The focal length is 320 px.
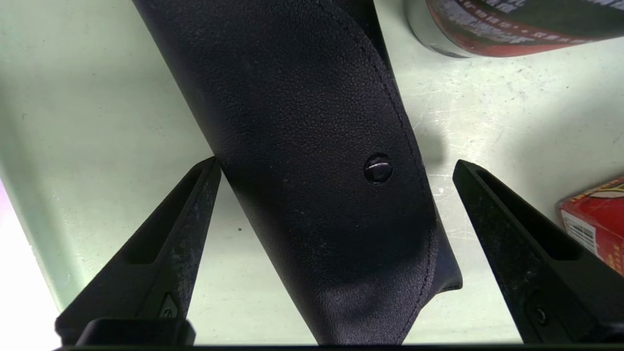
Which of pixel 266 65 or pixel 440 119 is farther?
pixel 440 119

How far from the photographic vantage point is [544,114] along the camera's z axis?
0.433 ft

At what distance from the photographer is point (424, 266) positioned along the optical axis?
12.0 cm

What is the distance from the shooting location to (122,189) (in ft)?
0.459

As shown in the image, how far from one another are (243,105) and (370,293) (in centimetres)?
8.0

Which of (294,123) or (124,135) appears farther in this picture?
(124,135)

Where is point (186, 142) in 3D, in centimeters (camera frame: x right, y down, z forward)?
(-5.3, -1.5, 13.3)

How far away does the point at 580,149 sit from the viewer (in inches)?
5.41

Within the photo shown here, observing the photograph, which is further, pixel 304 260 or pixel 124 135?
pixel 124 135

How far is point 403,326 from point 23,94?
179 mm

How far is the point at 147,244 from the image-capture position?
0.259ft

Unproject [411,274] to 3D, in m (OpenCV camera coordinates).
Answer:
(0.038, 0.037, 0.119)

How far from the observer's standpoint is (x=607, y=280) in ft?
0.224

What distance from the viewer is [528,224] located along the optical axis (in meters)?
0.086

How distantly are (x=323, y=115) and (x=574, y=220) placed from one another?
4.88 inches

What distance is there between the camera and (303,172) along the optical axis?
100 mm

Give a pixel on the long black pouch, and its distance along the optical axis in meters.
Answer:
[312, 161], 0.100 meters

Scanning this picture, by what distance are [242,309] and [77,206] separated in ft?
0.304
